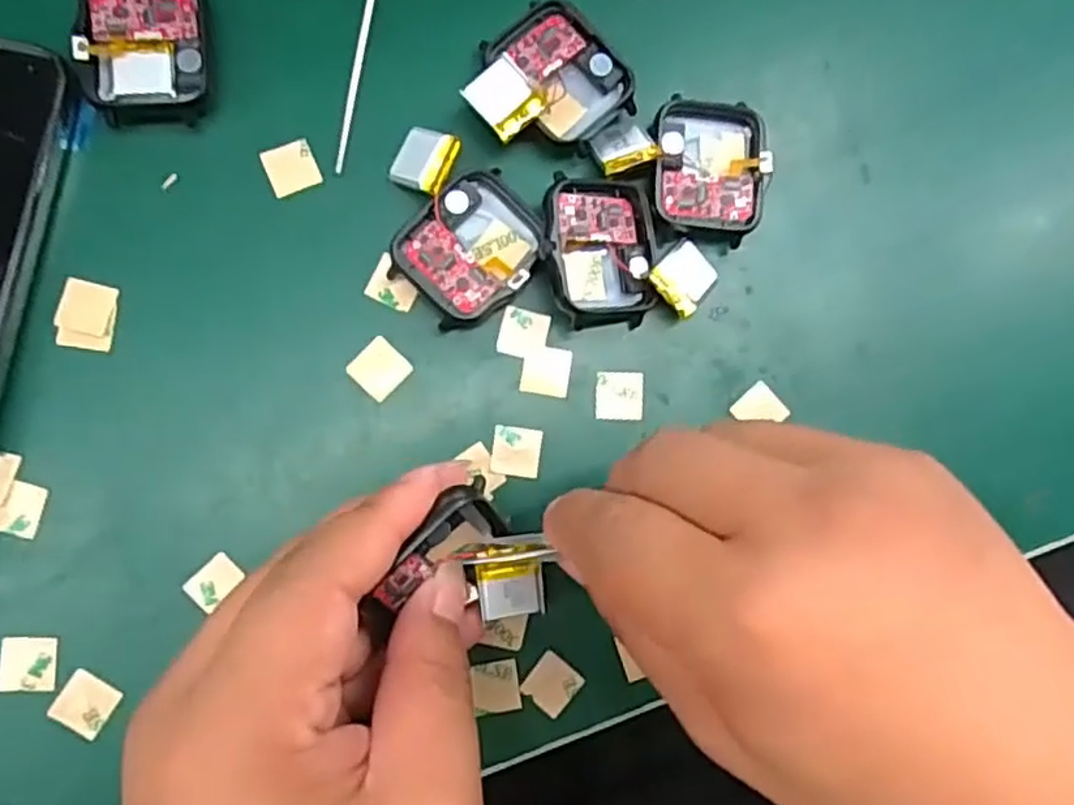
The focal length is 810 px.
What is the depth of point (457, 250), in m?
0.25
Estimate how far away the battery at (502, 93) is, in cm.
25.3
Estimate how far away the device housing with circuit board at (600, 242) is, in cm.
25.7
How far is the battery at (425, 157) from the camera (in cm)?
25.5
